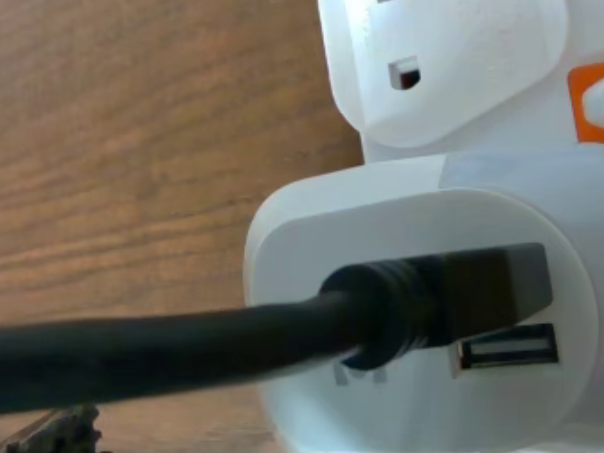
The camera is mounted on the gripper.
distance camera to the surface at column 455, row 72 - 0.11 m.
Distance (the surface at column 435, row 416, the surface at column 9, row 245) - 0.19 m.
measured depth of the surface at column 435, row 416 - 0.08 m.
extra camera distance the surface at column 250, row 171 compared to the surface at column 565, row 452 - 0.09 m.
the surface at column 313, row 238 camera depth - 0.09 m.
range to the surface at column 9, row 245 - 0.22 m.
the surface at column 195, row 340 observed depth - 0.04 m.
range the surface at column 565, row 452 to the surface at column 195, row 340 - 0.06 m.
